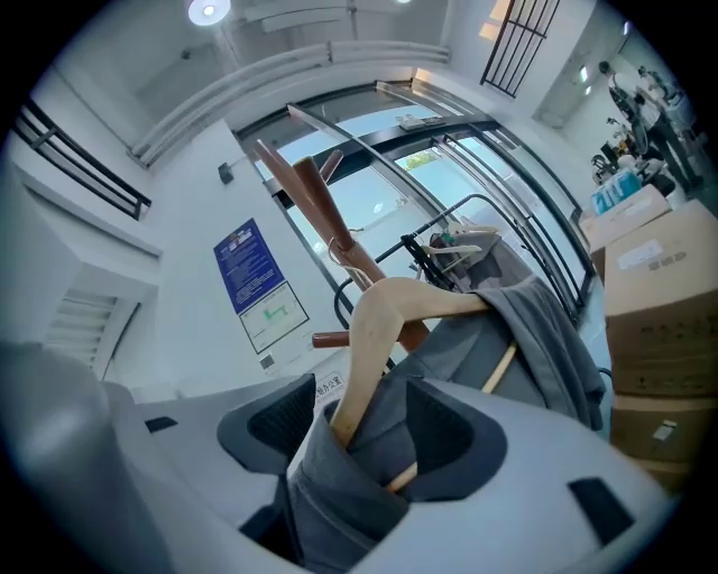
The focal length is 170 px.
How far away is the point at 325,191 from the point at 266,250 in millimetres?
775

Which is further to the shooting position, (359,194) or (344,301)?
(359,194)

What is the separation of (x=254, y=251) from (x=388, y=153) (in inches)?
57.40

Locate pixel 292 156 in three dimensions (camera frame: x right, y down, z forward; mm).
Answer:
(-710, -1417, 1469)

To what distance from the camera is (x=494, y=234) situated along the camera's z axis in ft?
1.675

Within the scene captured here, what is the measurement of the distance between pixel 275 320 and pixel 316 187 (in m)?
0.694

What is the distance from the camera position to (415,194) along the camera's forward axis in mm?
1176

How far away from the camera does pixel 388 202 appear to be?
127.7 centimetres

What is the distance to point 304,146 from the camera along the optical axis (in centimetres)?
151.1

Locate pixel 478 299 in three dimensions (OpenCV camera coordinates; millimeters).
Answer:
(127, 12, 159)

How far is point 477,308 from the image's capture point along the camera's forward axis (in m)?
0.156

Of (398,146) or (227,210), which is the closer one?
(227,210)

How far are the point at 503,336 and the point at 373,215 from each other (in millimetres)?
1260

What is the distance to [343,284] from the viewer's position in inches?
28.01

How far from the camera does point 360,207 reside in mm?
1271

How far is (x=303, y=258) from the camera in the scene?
758mm

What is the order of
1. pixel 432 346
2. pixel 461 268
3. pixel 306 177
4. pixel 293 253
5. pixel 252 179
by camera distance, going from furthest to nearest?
pixel 252 179, pixel 293 253, pixel 461 268, pixel 432 346, pixel 306 177

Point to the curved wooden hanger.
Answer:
[388,315]
